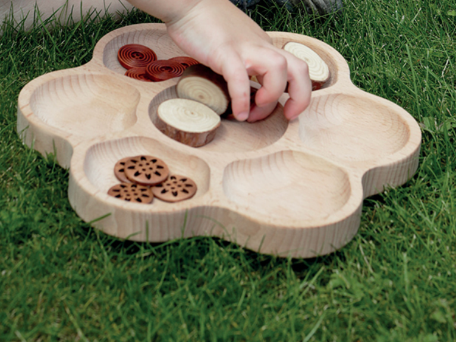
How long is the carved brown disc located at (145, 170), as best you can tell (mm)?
about 31 millimeters
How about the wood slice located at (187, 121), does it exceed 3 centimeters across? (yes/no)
yes
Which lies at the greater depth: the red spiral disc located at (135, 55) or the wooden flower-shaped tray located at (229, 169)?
the red spiral disc
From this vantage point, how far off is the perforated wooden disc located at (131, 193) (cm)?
about 67.7 centimeters
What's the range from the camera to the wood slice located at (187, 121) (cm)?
about 73.5 centimeters
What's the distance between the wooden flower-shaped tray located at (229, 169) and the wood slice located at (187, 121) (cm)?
about 5.2 centimeters
